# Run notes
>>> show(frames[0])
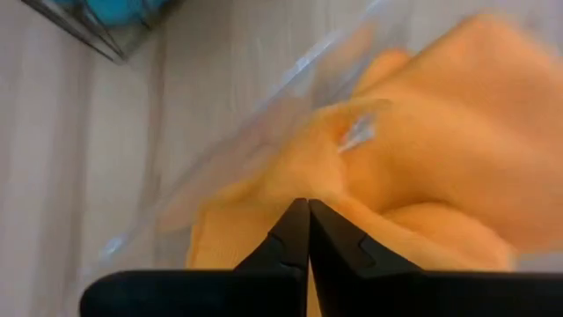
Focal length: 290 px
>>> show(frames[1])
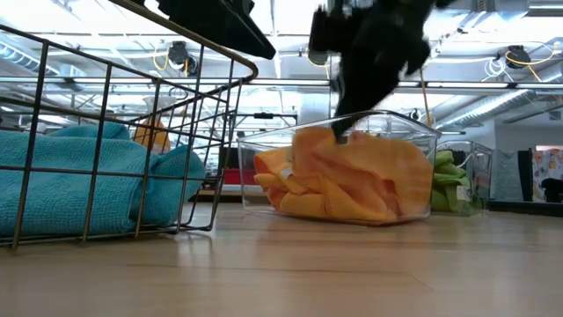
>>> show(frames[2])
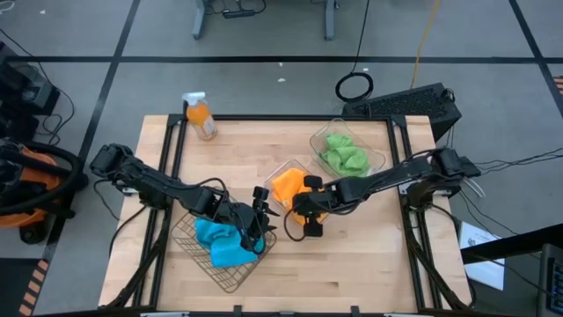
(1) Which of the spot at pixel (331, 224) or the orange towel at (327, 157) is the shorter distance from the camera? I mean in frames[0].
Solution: the spot at pixel (331, 224)
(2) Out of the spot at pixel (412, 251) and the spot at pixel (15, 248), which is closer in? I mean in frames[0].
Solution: the spot at pixel (412, 251)
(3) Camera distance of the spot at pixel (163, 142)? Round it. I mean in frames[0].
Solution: 0.19 metres
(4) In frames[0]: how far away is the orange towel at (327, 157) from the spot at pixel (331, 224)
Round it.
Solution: 0.05 metres
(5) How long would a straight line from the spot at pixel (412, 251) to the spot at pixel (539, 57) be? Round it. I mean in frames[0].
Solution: 0.11 metres
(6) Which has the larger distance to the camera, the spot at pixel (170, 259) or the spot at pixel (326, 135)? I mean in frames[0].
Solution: the spot at pixel (170, 259)
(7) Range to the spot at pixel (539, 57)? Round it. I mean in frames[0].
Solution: 0.13 metres
